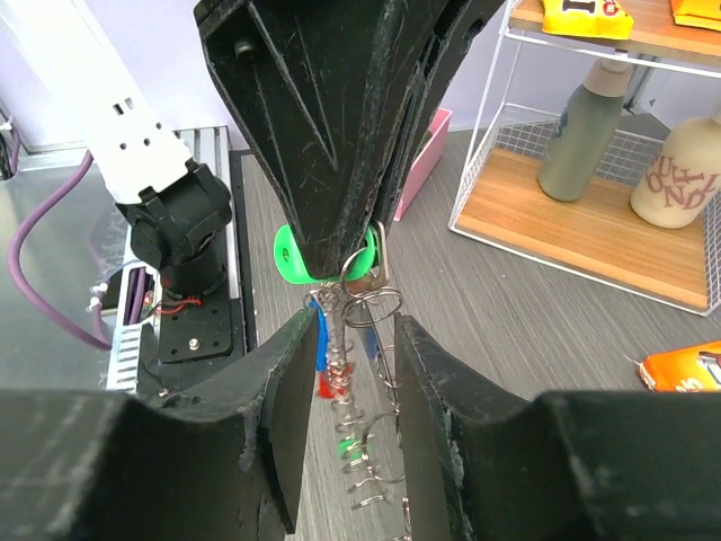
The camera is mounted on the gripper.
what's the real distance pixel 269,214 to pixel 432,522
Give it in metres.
0.523 m

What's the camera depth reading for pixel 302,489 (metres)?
0.360 m

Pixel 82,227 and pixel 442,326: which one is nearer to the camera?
pixel 442,326

